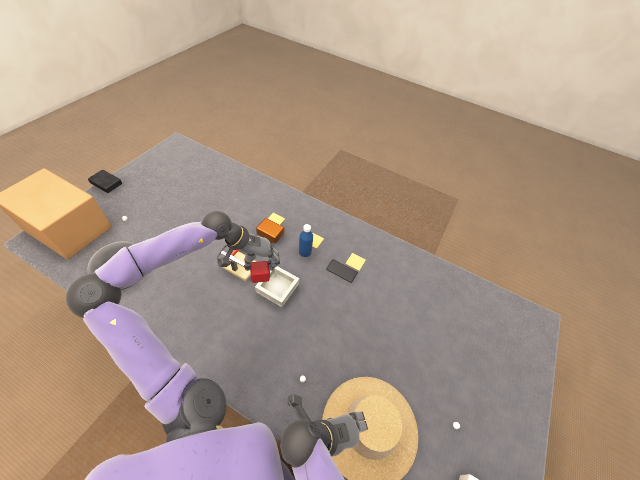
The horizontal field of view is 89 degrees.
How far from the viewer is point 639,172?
3.430 metres

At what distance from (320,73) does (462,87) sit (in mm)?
1748

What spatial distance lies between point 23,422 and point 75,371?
0.949 ft

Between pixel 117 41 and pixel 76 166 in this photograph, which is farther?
pixel 117 41

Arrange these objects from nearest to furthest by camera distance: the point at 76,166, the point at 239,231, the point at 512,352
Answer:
the point at 239,231 < the point at 512,352 < the point at 76,166

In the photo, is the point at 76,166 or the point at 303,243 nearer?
the point at 303,243

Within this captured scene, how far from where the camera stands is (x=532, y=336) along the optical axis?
4.371 ft

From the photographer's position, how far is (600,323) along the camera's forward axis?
229.0cm

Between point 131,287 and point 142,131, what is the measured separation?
94.24 inches

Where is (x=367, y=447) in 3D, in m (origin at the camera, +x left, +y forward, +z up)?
(-0.137, 0.944, -0.600)

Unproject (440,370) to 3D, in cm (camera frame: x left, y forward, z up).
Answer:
(-44.9, 121.6, -48.6)

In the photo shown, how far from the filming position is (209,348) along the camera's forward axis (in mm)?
1192

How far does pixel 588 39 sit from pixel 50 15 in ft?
16.183

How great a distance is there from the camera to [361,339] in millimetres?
1262

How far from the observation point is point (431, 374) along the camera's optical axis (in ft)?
3.951

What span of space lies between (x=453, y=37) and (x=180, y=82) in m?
3.122

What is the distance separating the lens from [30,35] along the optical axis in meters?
2.797

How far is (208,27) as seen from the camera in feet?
14.301

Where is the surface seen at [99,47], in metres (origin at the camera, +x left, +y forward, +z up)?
(2.236, 3.309, 1.952)

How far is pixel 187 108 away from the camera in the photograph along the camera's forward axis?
3424 mm

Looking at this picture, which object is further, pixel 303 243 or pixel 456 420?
pixel 303 243

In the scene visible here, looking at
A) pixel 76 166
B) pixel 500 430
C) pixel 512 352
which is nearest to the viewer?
pixel 500 430

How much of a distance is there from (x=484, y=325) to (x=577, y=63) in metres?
3.448
